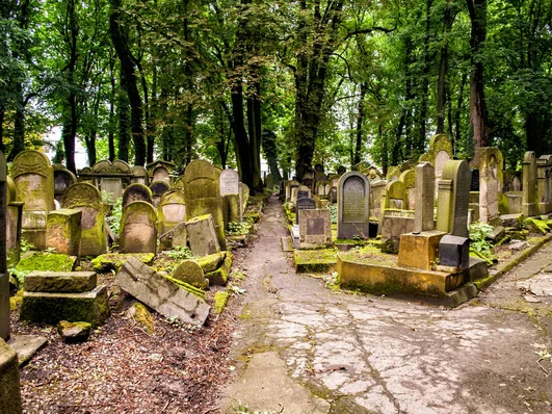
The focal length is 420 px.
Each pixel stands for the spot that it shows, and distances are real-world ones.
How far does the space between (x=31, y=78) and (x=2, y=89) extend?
4.77 m

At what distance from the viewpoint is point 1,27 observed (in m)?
11.3

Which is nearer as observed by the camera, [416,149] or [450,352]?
[450,352]

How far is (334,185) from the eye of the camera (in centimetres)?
1908

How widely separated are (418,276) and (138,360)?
4115mm

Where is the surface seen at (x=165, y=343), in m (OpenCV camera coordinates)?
(-1.04, 1.29, 3.97)

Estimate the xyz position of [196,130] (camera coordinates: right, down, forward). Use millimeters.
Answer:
(-4816, -4651, 25717)

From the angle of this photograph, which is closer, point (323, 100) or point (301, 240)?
point (301, 240)

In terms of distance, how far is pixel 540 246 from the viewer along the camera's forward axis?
9425mm

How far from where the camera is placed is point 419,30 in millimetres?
21288

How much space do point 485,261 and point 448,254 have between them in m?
1.38

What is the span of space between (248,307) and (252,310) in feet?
0.54

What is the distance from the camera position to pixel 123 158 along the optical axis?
20960mm

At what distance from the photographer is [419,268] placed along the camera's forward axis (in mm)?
6221

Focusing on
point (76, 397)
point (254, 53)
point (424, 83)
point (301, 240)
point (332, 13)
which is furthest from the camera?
point (424, 83)

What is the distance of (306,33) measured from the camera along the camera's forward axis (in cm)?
1675

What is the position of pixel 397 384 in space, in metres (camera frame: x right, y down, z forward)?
(1.00, 1.46, 3.50)

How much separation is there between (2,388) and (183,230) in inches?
273

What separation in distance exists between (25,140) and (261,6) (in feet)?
45.5

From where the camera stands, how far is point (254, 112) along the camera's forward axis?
880 inches

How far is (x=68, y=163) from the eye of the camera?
22.3 m

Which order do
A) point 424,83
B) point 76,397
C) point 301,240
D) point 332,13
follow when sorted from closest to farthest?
point 76,397 < point 301,240 < point 332,13 < point 424,83

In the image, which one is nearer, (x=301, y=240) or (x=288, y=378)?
(x=288, y=378)
